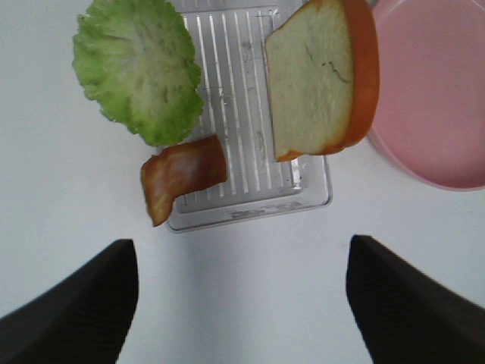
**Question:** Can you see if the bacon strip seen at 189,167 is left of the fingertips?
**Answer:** Yes

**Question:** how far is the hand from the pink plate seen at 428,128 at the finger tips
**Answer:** Approx. 12.3 inches

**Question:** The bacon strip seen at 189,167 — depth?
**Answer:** Approx. 12.7 inches

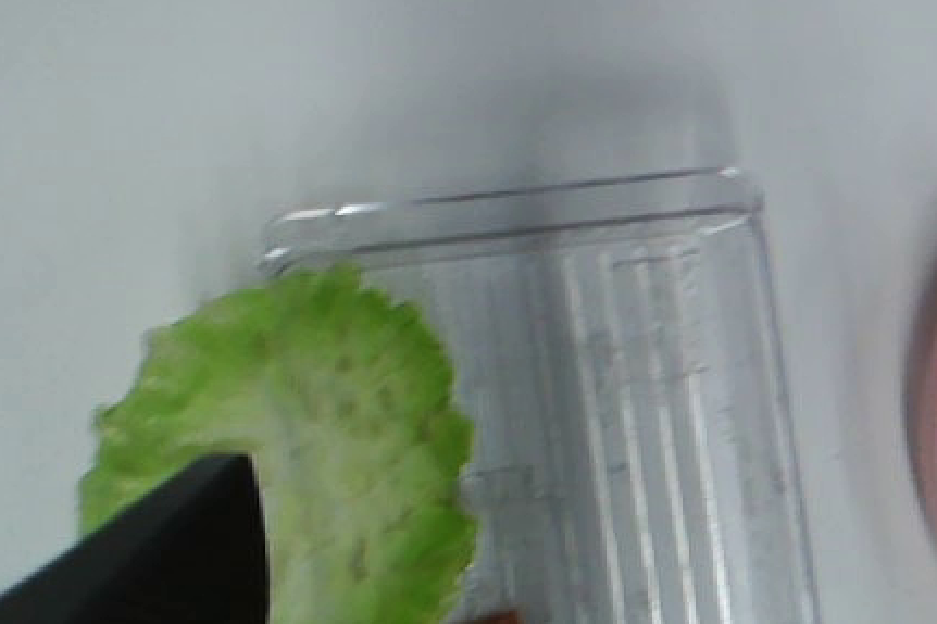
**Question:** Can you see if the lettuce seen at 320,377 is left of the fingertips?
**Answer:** Yes

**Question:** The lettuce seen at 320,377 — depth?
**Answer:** Approx. 10.8 inches

